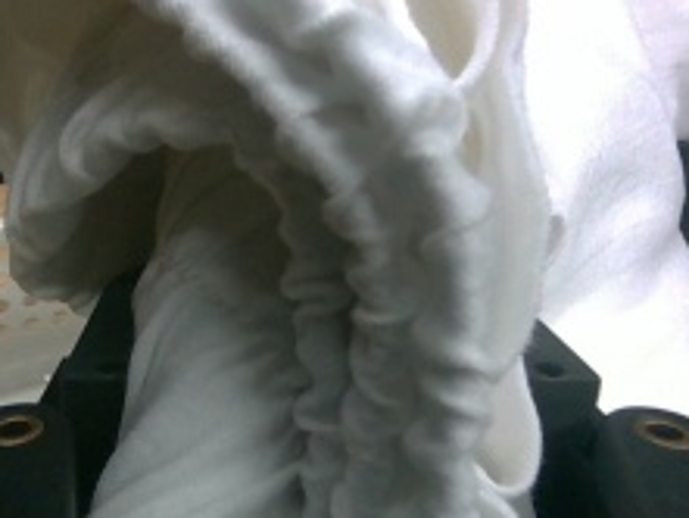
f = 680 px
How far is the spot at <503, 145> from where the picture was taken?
6.3 cm.
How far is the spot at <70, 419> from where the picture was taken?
7.2 cm.
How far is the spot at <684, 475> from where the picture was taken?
7.0 cm.
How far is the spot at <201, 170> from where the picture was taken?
8.2 cm.
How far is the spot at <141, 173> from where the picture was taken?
8.6 cm.
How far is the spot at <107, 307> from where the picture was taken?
8.8 cm.
